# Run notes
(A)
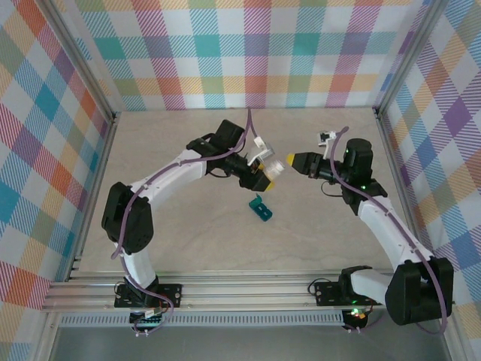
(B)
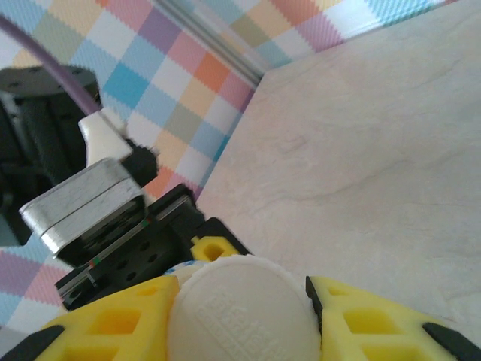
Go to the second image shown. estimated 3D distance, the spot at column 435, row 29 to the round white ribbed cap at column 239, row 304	0.530 meters
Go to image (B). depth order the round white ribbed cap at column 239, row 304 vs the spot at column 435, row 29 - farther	the spot at column 435, row 29
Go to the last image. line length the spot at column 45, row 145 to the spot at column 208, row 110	0.704 meters
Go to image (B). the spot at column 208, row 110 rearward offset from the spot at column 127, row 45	0.124 meters
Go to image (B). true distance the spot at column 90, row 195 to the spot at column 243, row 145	0.633 meters
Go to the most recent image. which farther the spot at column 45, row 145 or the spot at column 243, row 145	the spot at column 243, row 145
